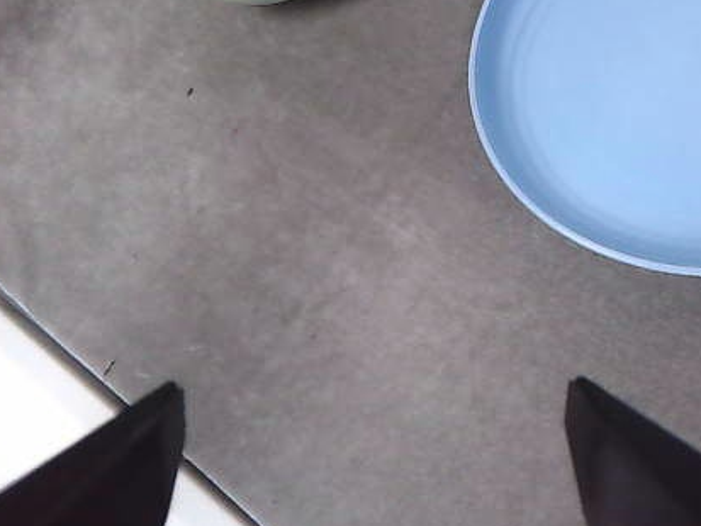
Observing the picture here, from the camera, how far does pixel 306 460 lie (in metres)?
0.349

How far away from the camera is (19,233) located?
0.453 meters

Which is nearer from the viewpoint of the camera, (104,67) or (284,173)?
(284,173)

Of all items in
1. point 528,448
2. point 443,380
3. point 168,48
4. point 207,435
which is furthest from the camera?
point 168,48

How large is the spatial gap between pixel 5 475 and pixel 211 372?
124mm

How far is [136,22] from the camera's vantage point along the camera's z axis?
1.541 feet

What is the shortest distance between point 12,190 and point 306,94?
0.194m

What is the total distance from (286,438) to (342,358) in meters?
0.044

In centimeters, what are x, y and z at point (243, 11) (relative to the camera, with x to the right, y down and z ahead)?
(-6.2, -14.7, 44.1)

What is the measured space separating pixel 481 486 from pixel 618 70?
194 millimetres

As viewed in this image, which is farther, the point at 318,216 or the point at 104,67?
the point at 104,67

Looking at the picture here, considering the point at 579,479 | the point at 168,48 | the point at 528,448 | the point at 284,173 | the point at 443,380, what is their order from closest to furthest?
1. the point at 579,479
2. the point at 528,448
3. the point at 443,380
4. the point at 284,173
5. the point at 168,48

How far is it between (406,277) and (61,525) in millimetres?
276

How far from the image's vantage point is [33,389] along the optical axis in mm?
416

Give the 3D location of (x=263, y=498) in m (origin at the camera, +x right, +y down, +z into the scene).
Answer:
(-0.039, 0.105, 0.352)

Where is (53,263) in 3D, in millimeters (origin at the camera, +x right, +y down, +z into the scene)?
(-166, 0, 437)

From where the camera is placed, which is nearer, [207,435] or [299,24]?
[207,435]

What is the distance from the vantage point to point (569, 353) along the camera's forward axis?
1.047ft

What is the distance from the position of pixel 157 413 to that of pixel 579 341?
0.242m

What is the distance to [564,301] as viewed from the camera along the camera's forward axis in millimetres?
325

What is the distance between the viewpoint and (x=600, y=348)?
315 millimetres

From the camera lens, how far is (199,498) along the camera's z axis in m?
0.363

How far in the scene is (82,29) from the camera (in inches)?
19.07
